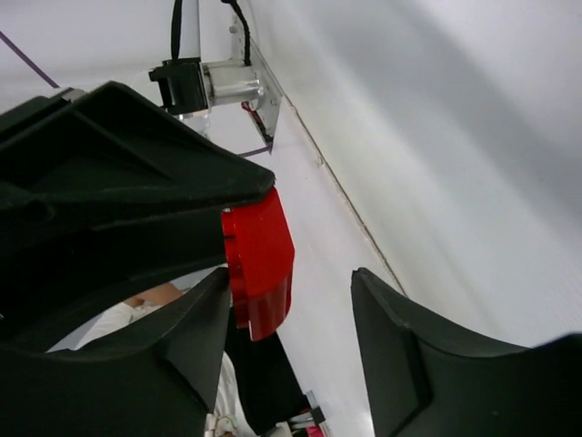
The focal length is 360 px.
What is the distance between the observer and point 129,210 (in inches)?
4.95

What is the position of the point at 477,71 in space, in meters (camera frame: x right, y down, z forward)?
(0.120, -0.101, 0.236)

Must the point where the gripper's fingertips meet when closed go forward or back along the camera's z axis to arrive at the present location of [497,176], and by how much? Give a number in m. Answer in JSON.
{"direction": "forward", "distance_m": 0.096}

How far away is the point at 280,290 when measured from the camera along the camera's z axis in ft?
0.397

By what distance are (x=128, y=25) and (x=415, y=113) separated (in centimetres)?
74.1

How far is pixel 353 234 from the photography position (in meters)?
0.441

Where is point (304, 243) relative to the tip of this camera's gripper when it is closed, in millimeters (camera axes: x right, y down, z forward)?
(13, 12, 442)

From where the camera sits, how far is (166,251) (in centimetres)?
16.2

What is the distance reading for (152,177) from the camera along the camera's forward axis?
0.133 m

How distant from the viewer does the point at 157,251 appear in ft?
0.532

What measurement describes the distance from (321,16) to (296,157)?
19.4cm

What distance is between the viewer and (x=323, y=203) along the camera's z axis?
0.491 meters

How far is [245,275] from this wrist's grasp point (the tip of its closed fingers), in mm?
34

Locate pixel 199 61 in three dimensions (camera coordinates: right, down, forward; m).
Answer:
(-0.144, -0.237, 0.521)

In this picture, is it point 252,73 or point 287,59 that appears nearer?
point 287,59

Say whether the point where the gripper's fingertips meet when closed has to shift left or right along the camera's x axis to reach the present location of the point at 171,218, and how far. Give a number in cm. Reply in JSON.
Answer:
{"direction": "left", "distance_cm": 5.9}

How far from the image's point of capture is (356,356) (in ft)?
1.727

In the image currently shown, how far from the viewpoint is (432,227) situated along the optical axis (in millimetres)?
318

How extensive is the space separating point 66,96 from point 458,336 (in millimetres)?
162

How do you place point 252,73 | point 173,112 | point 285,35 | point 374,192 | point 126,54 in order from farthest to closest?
point 126,54 > point 252,73 > point 173,112 > point 285,35 > point 374,192

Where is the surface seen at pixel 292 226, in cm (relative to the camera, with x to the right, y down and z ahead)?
(-0.9, 0.5, 61.9)

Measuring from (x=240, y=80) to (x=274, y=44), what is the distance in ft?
0.263

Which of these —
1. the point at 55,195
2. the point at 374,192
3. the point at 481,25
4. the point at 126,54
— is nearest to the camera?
the point at 55,195

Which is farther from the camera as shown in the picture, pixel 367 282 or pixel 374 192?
pixel 374 192

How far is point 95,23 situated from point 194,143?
0.799 meters

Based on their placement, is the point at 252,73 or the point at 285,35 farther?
the point at 252,73

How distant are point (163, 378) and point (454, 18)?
27.5 cm
